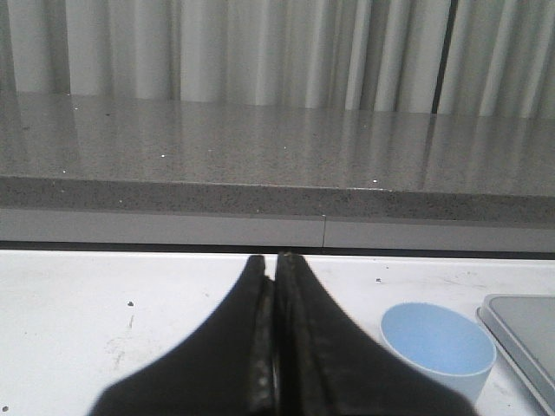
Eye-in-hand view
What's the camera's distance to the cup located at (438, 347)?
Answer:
33.0 cm
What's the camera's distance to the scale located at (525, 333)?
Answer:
37.4 cm
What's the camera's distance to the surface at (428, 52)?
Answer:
110.7 cm
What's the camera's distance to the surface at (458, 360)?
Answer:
31.9 cm
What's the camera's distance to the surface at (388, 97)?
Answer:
114.0 cm
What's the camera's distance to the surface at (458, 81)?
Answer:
114.8 cm
